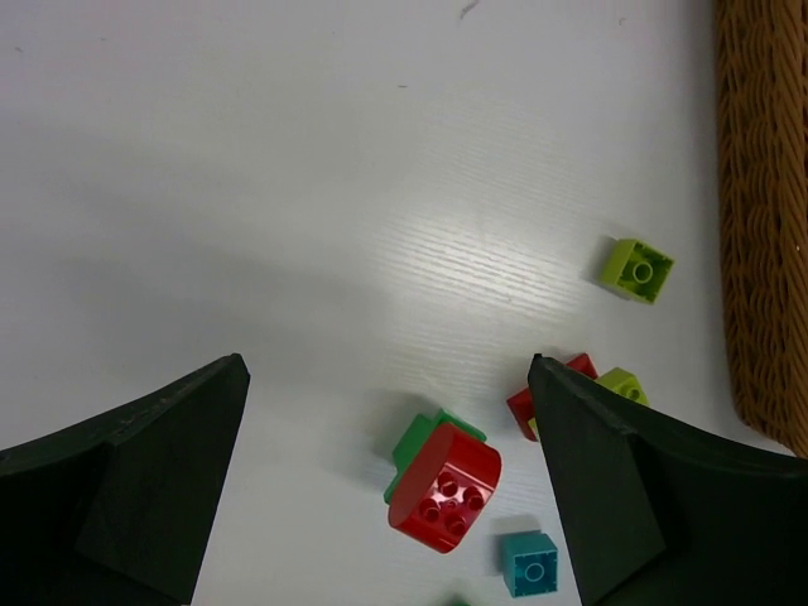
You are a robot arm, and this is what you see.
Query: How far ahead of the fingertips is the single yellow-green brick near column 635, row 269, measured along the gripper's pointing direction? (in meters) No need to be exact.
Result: Approximately 0.13 meters.
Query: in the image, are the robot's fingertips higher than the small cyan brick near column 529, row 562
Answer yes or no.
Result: Yes.
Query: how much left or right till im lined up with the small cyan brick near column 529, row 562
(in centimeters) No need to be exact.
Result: Right: 9 centimeters.
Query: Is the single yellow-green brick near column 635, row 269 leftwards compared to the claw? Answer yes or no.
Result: No.
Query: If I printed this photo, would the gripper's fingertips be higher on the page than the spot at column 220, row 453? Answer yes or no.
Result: Yes.
